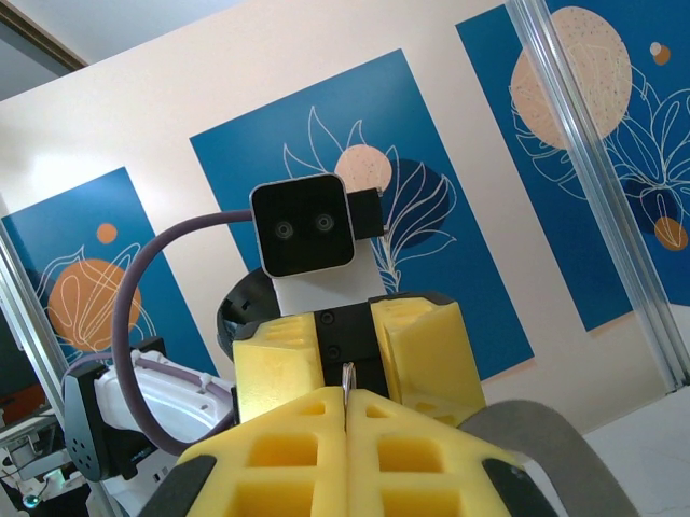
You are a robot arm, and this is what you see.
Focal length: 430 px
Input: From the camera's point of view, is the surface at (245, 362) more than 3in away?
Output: Yes
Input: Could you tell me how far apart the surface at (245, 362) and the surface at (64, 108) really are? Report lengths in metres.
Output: 0.819m
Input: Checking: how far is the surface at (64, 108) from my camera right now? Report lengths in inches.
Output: 28.8in
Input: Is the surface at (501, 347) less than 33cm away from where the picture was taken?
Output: No
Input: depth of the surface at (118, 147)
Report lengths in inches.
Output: 29.0in
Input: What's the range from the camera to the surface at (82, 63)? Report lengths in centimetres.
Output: 229.2cm
